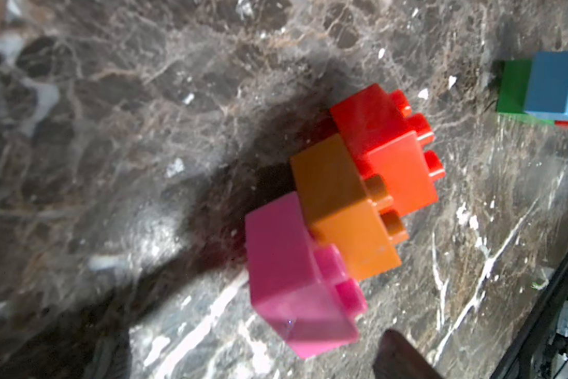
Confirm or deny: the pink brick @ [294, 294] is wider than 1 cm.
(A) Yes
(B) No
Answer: (A)
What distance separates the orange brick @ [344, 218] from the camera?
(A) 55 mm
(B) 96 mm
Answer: (B)
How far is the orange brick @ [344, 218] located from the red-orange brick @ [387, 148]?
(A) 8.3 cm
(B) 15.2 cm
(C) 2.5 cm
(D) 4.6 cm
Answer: (C)
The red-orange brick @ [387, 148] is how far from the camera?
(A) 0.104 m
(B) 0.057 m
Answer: (A)
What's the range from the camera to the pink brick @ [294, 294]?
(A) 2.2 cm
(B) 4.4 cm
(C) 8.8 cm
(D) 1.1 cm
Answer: (C)
